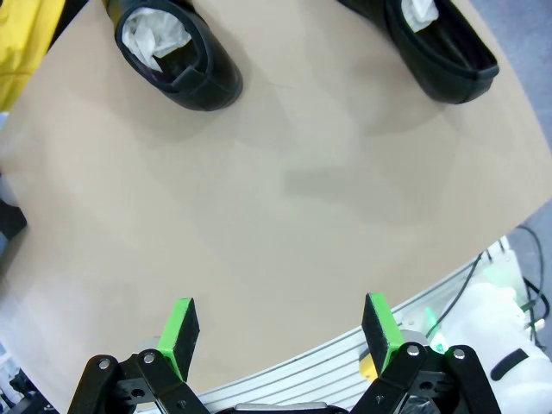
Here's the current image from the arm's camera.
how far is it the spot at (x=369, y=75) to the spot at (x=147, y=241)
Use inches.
Around 13.4 inches.
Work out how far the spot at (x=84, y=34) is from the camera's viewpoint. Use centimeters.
Around 33.8 centimeters.
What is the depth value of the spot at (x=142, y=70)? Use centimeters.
Around 26.4 centimeters.
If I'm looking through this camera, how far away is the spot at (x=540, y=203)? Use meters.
Around 0.298 meters.
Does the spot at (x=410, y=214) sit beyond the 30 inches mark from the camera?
Nope.
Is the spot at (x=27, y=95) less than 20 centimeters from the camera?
Nope.
